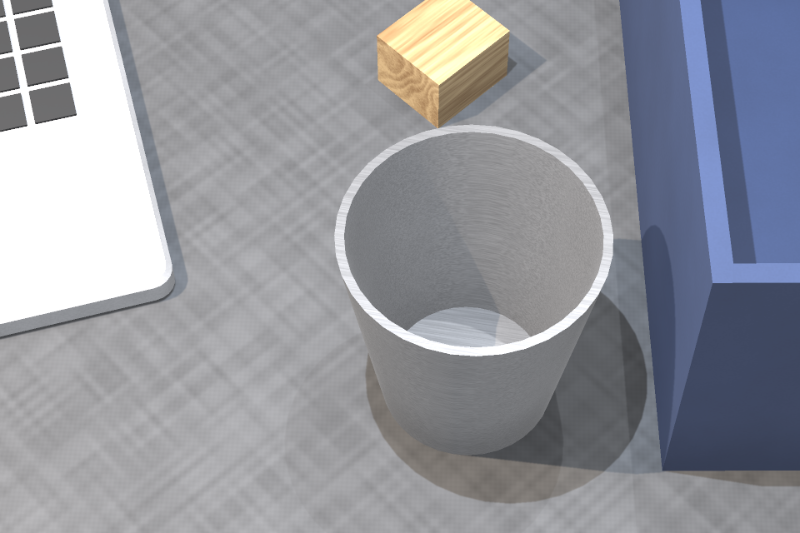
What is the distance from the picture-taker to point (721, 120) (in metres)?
0.668

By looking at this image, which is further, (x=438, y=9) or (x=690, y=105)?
(x=438, y=9)

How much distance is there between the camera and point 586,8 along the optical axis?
2.307ft

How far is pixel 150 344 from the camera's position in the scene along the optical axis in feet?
2.030

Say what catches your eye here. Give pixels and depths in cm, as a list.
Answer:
- block (442, 57): 65.5 cm

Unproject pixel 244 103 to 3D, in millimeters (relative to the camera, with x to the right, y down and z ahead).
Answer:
(-61, -64, 678)

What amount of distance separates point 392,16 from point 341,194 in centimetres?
9.1

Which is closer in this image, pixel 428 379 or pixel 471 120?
pixel 428 379

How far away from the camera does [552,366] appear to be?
0.542 m

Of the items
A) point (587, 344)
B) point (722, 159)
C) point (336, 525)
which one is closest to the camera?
point (336, 525)

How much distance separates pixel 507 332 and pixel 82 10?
0.724ft

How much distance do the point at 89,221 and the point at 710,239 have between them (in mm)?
245

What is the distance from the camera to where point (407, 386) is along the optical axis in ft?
1.808

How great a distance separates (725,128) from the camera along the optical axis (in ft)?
2.183

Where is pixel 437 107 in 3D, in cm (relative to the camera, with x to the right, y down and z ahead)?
(1.4, -6.1, 66.0)

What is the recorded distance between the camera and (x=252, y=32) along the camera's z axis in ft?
2.290

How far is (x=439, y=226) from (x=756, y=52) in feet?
0.581

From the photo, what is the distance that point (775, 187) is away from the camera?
25.60 inches
